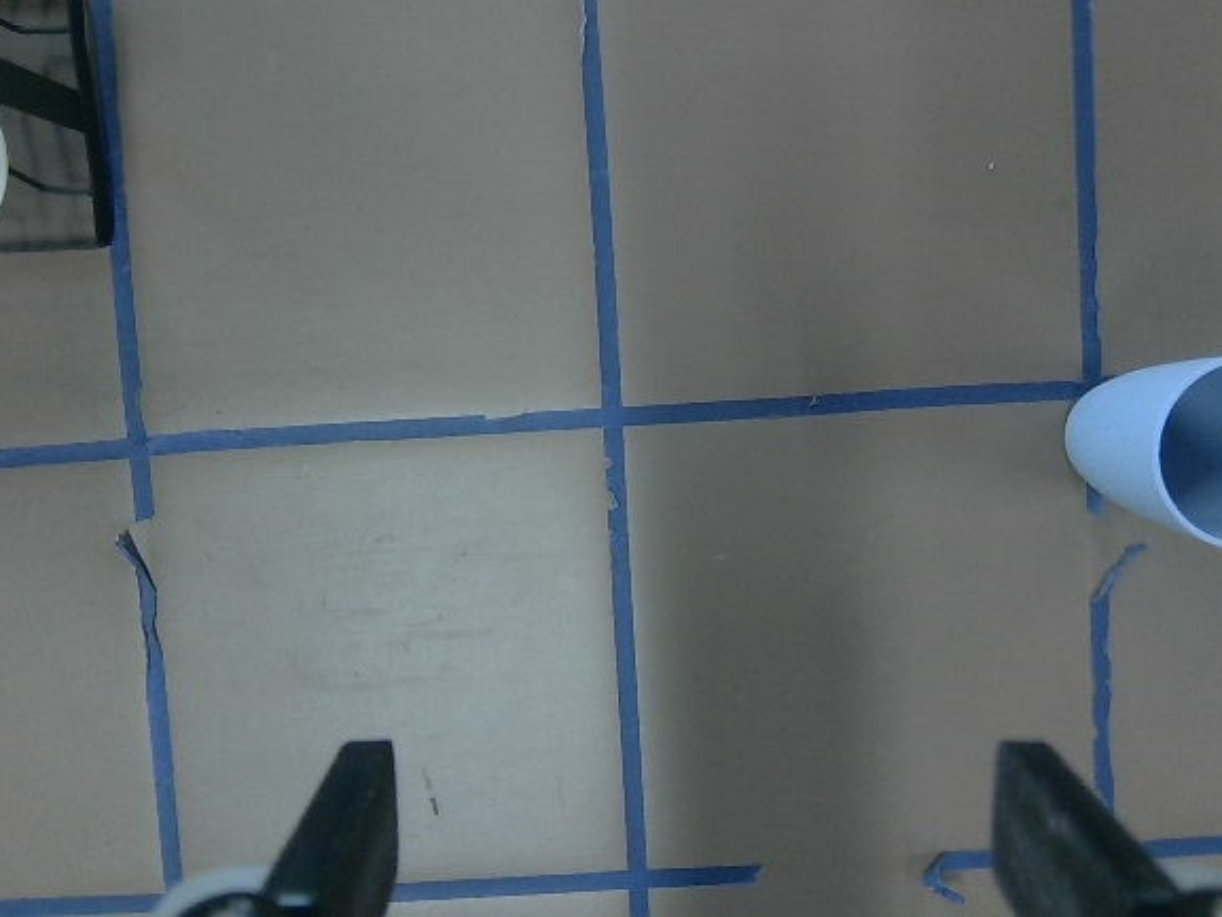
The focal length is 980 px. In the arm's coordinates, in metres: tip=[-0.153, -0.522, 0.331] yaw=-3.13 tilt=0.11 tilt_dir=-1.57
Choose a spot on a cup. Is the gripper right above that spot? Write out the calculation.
Cup: at (1178, 441)
Going straight down, the gripper lands at: (642, 523)
Error right in the picture ≈ 0.265 m
Error up in the picture ≈ 0.036 m
Picture right, in the arm's axes = (cos(yaw), sin(yaw)) = (cos(-3.13), sin(-3.13)) = (-1.000, -0.012)
Picture up, in the arm's axes = (-sin(yaw), cos(yaw)) = (0.012, -1.000)
Move = error right × picture right + error up × picture up = 0.265 × (-1.000, -0.012) + 0.036 × (0.012, -1.000) = (-0.265, -0.039) m
New position = tip + move = (-0.153, -0.522) + (-0.265, -0.039) = (-0.418, -0.561) m
Length of the move = √((-0.265)² + (-0.039)²) = 0.268 m
Lined up (within 0.02 m)? 0.268 ≥ 0.02, so no
